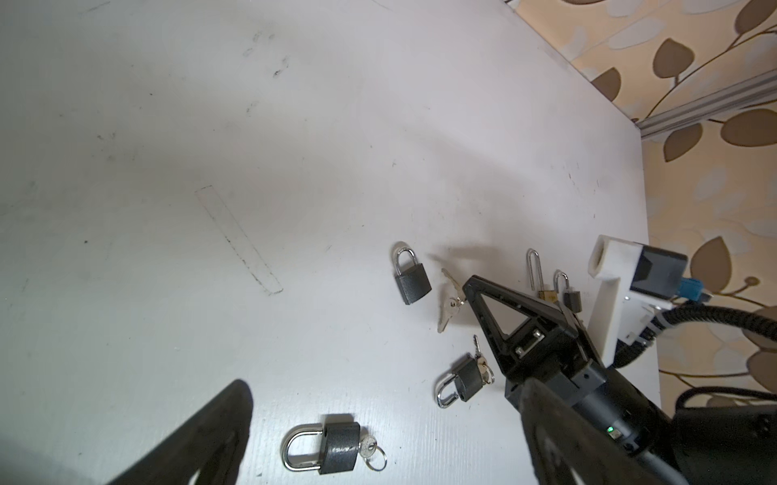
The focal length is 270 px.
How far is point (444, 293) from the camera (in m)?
0.295
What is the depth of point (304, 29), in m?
0.249
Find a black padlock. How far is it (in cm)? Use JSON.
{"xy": [414, 283], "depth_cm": 26.4}
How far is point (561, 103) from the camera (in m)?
0.476
